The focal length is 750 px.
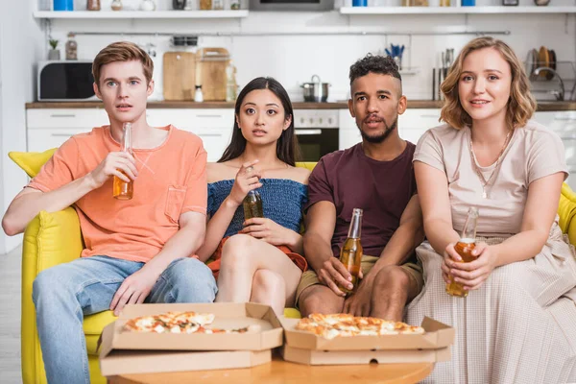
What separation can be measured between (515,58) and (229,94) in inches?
144

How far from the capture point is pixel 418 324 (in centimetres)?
221

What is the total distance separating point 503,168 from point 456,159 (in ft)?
0.49

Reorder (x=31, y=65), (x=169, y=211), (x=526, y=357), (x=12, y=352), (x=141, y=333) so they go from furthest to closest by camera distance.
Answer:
(x=31, y=65)
(x=12, y=352)
(x=169, y=211)
(x=526, y=357)
(x=141, y=333)

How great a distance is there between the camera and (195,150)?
2545mm

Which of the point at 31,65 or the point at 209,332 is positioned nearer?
the point at 209,332

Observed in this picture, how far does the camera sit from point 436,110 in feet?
18.1

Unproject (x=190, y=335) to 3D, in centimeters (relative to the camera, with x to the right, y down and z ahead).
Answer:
(-20, 29, 153)

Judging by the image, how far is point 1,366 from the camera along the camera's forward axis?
294 centimetres

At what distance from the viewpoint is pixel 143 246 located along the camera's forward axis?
2367 mm

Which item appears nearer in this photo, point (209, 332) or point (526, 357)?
point (209, 332)

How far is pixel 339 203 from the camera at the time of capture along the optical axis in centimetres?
262

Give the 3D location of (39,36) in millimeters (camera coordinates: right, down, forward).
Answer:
(-1938, -1218, 5895)

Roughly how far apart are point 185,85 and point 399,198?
368 cm

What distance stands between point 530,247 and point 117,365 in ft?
4.08

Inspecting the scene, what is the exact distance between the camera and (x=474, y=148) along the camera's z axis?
2.42 metres

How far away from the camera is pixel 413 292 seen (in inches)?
90.9

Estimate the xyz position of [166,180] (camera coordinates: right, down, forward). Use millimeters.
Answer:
(-396, -36, 2461)

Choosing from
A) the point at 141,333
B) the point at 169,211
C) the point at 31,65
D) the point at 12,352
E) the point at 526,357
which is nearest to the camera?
the point at 141,333

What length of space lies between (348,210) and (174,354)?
119 cm

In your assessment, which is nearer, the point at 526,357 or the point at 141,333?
the point at 141,333

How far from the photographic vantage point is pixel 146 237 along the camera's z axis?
2.39 metres

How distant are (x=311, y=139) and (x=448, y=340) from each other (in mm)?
3938
